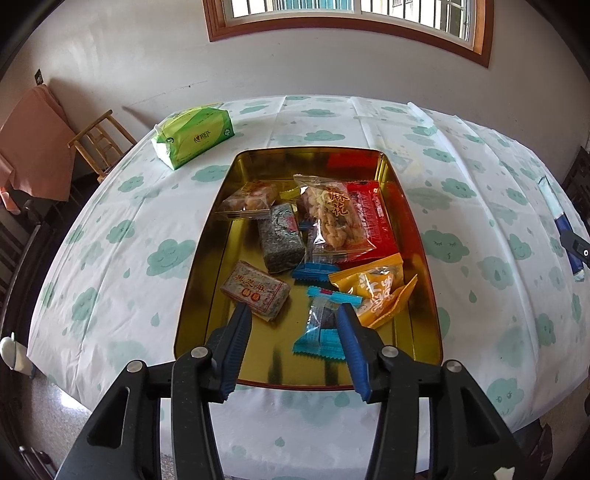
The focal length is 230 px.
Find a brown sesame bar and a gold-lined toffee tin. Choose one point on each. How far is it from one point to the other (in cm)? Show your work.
Brown sesame bar: pixel (255, 290), depth ≈ 17.3 cm
Gold-lined toffee tin: pixel (206, 254), depth ≈ 18.3 cm
Difference in the image plane ≈ 5.2 cm
Depth difference = 18.3 − 17.3 = 1.0 cm
Total distance = √(difference in the image plane² + depth difference²) = √(5.2² + 1.0²) = 5.3 cm
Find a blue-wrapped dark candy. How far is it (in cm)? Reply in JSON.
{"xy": [321, 327], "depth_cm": 15.3}
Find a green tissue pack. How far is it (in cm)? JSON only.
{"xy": [194, 134], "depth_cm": 32.0}
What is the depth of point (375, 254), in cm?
19.8
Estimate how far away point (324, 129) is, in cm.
36.9
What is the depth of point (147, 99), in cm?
100.5
